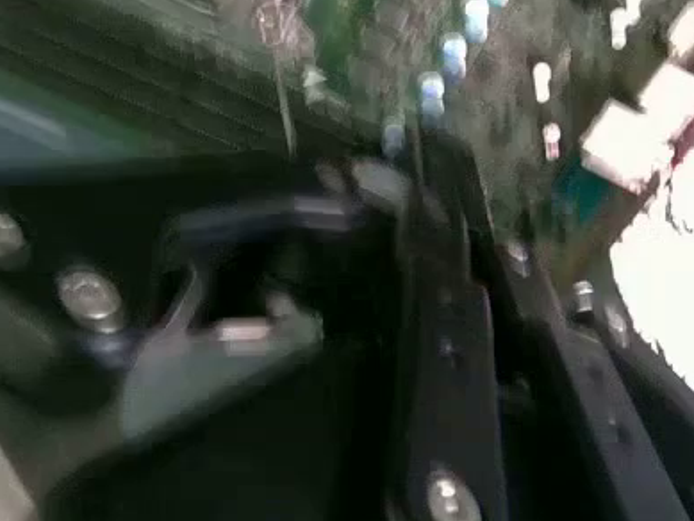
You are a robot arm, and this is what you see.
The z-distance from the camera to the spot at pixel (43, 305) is 7.1 centimetres.
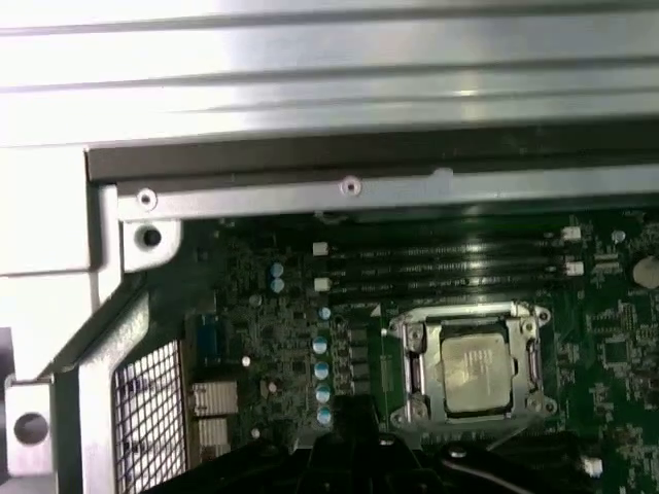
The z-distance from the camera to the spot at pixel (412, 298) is 24.5 centimetres.
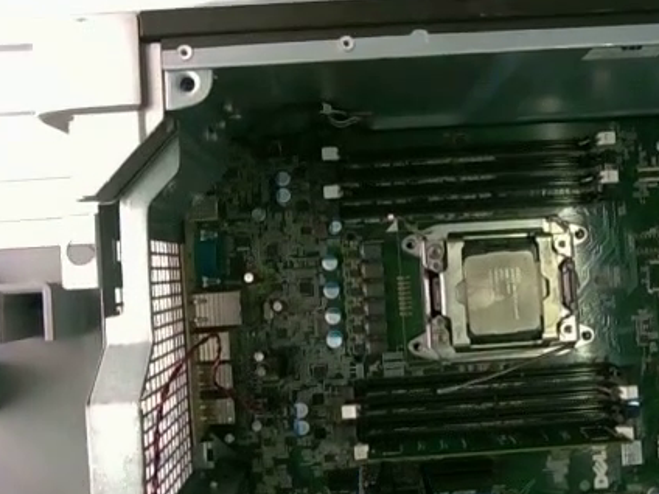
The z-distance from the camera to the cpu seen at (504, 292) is 32.6 centimetres.
